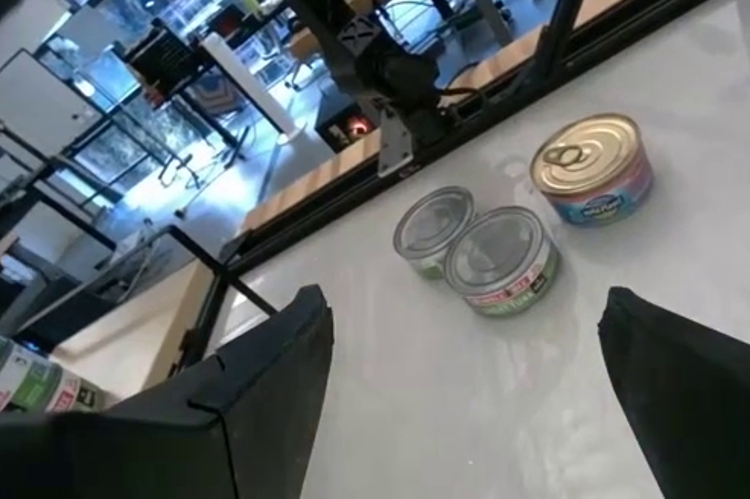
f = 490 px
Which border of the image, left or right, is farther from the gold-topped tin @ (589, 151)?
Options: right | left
left
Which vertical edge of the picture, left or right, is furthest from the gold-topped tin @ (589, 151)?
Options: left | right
left
